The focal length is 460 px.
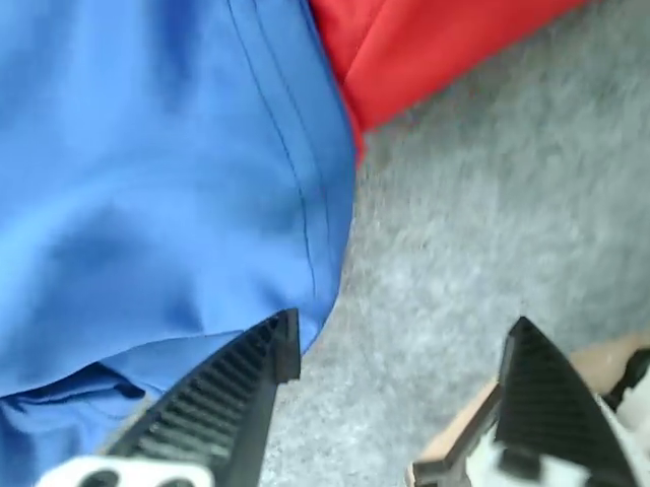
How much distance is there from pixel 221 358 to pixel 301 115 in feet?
0.21

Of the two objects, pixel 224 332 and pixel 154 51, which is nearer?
pixel 154 51

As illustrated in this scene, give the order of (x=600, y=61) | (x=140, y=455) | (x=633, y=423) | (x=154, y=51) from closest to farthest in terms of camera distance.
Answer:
(x=140, y=455)
(x=154, y=51)
(x=600, y=61)
(x=633, y=423)

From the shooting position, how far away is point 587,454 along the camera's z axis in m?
0.08

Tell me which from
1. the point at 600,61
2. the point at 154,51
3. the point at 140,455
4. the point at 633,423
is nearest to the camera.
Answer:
the point at 140,455

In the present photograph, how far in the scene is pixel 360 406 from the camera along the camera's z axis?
192 millimetres

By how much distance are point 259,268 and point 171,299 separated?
29 mm

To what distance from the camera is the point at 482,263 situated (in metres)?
0.17

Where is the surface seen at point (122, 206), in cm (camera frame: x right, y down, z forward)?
(-5.3, -1.0, 12.1)

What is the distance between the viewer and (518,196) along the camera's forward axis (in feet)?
0.52

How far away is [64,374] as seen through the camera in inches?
5.28

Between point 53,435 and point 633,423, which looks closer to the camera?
point 53,435

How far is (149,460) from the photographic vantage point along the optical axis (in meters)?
0.08

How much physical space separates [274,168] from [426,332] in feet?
0.30

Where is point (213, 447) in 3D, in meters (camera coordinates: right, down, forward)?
(-0.020, 0.037, 0.083)

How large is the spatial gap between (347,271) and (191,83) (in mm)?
81

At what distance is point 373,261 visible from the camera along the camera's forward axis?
165 millimetres

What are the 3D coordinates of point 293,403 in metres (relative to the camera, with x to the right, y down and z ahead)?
(-0.012, 0.066, 0.191)

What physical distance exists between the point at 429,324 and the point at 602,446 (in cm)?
9.7

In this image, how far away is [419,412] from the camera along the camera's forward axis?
0.19 metres

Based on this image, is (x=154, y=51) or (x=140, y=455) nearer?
(x=140, y=455)

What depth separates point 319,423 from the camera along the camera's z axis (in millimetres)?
197

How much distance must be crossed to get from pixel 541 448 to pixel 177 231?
102mm
